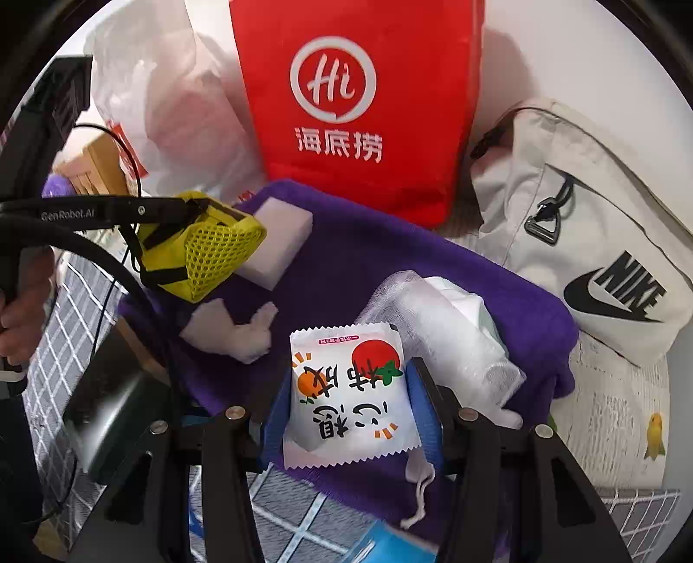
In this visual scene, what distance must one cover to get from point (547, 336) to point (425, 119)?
0.199 m

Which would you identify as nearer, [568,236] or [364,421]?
[364,421]

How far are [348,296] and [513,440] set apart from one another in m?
0.178

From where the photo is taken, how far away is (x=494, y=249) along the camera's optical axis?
225 millimetres

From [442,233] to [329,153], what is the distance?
0.150 meters

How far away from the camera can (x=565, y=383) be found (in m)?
0.145

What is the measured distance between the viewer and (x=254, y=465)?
0.059 meters

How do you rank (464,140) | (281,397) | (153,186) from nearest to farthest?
(281,397), (464,140), (153,186)

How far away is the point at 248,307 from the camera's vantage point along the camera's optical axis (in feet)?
0.722

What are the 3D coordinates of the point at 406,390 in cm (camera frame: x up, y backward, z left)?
(-4.1, -10.7, -2.3)

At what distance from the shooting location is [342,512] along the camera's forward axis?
133 mm

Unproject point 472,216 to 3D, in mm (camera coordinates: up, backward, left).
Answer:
(95, -293, -147)

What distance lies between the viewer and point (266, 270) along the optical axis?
21.1 centimetres

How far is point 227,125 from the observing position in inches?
10.04

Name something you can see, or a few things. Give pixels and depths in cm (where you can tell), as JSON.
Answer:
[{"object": "white snack packet", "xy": [346, 389], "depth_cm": 10.4}, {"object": "white sponge block", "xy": [277, 242], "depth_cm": 22.3}, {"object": "dark tin", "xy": [112, 403]}, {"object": "red Hi paper bag", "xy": [359, 99], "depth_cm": 18.1}, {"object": "white plastic bag", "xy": [173, 95]}, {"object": "white sock", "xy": [234, 333], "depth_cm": 19.0}]

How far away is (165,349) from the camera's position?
0.156 meters

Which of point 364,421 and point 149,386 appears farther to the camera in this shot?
point 149,386

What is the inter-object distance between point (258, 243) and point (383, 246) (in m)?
0.136
